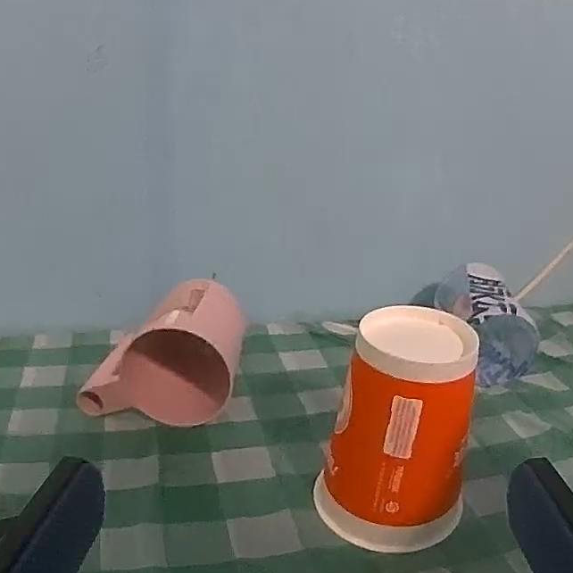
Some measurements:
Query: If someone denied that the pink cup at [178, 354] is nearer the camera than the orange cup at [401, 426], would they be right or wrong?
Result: right
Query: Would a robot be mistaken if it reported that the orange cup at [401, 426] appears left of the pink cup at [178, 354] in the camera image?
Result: yes
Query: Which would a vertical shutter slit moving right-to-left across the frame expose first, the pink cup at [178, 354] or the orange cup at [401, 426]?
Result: the orange cup
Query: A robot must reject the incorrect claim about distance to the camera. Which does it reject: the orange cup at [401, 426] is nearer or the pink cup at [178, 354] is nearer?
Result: the pink cup is nearer
